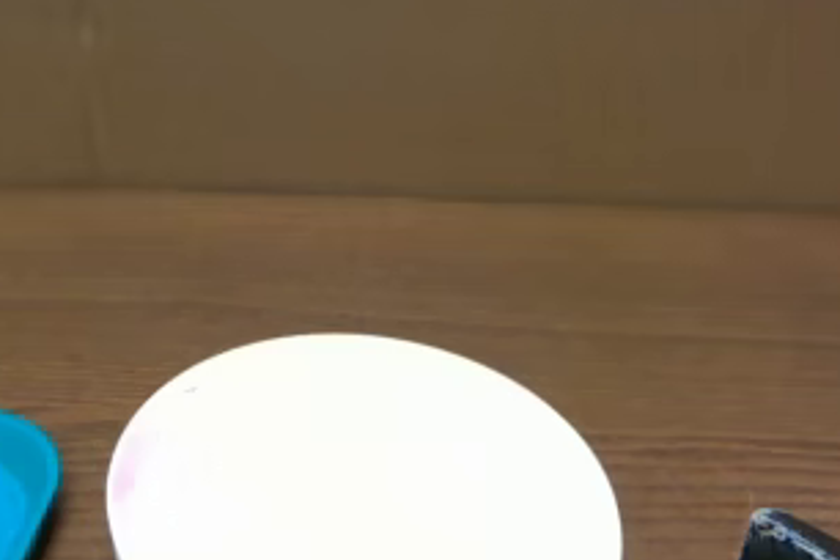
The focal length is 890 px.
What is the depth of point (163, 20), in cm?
57.6
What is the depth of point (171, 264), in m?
0.541
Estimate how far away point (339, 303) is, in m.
0.500
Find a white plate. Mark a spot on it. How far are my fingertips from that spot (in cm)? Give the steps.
Where the fingertips would meet: pixel (300, 557), depth ≈ 9.5 cm
White plate: pixel (369, 520), depth ≈ 32.3 cm
Ahead = object depth − fingertip depth = 32.3 − 9.5 = 22.8 cm
Right of the fingertips ≈ 2.4 cm
Down from the fingertips ≈ 7.0 cm
Distance = √(ahead² + right² + down²) = √(22.8² + 2.4² + 7.0²) = 24.0 cm
